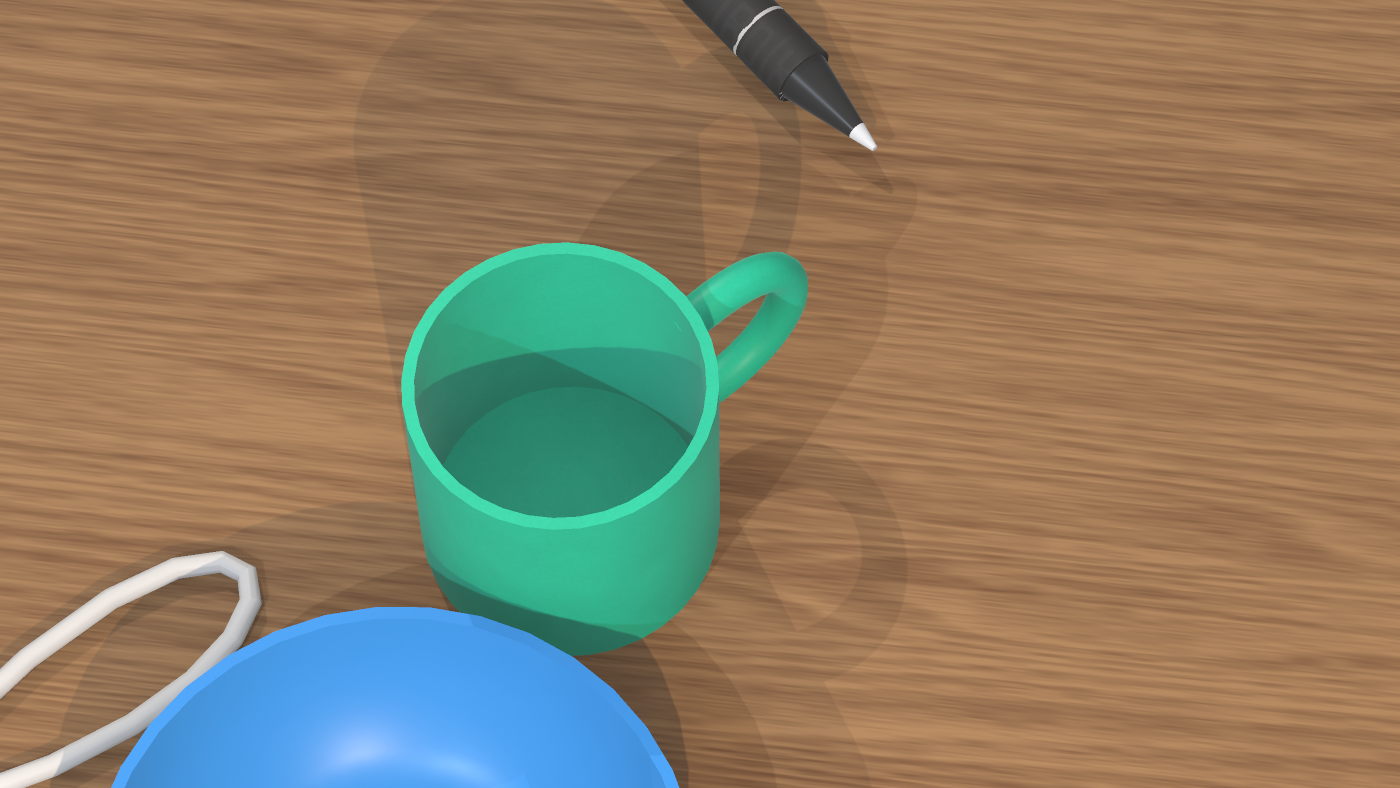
what depth is the spot at pixel [946, 287] at
No need to be exact.

120 cm

Find the distance between the spot at pixel [809, 730] and the camera. No need to be exact.

115 cm

Straight-line distance, the spot at pixel [252, 221] to the mug near [580, 432]? No need to be exact.

11 cm

What's the distance to the spot at pixel [802, 223] from the camera position? No need to be exact.

121 cm

So how far away from us is the spot at pixel [948, 645] in this picture? No need to be exact.

116 cm

For this image, determine the depth of the mug near [580, 432]. No need to be exact.

118 cm

